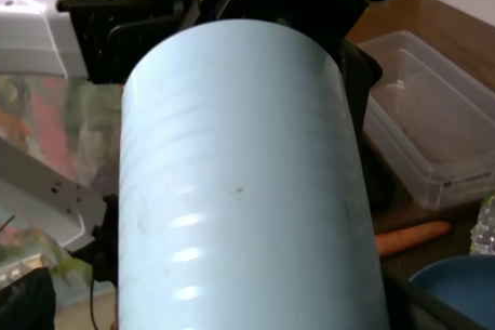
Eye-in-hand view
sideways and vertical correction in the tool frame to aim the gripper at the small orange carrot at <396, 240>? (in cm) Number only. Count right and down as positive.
22.8, 19.2
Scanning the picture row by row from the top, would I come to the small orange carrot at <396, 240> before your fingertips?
yes
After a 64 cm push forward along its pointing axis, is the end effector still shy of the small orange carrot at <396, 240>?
no
